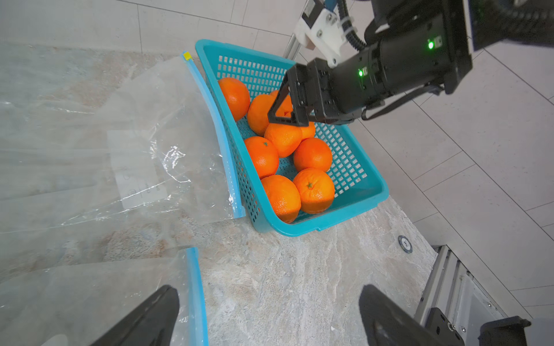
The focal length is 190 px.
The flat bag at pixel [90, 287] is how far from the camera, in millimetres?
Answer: Approximately 200 mm.
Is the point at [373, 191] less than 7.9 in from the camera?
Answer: No.
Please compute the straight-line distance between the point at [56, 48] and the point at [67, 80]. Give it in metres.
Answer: Estimated: 0.074 m.
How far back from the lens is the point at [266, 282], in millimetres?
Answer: The camera is 278 mm from the point at [266, 282].
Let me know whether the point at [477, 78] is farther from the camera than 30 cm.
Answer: Yes.
